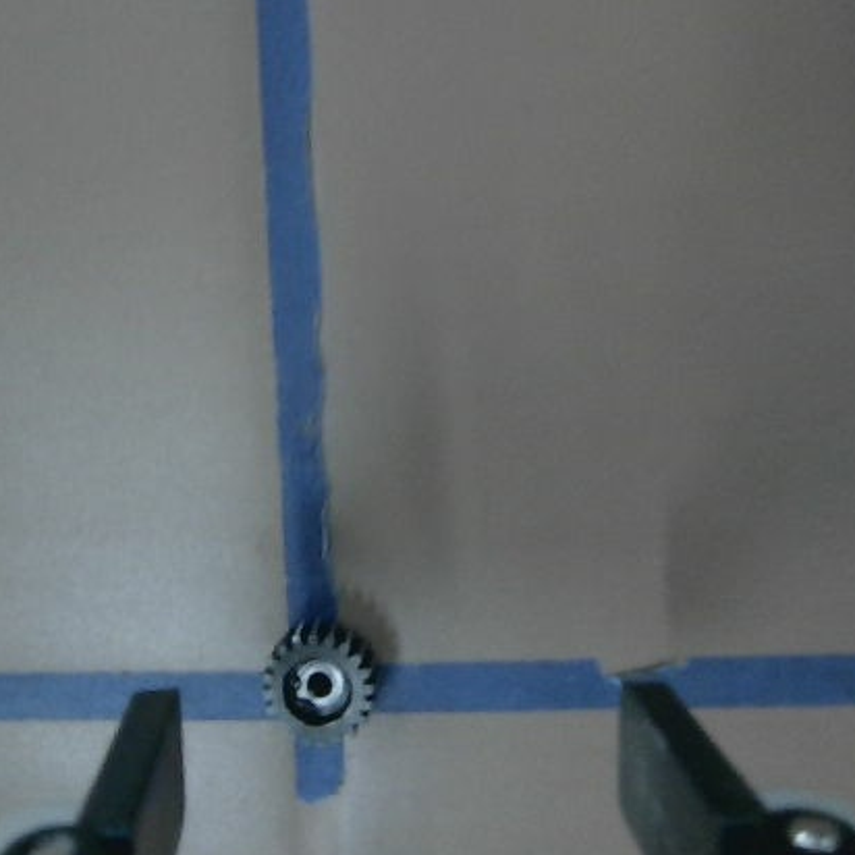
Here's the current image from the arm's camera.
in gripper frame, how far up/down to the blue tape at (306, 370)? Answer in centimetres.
You'd move 5.6 cm up.
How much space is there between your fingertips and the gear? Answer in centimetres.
Distance from the fingertips to the gear: 2.9 cm.
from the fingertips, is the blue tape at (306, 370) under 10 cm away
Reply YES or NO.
YES
